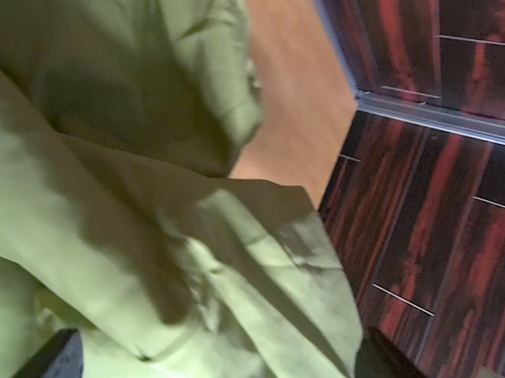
Question: Question for the scene: gripper goes 60 millimetres ahead in its facing direction — is the fabric located at (65, 110) still beyond it?
(a) Yes (b) No
Answer: a

Question: Estimate the sideways and vertical offset of the fabric located at (65, 110) from the gripper's line of sight.
(a) right by 94 millimetres, then up by 8 millimetres (b) left by 94 millimetres, then up by 8 millimetres
Answer: b

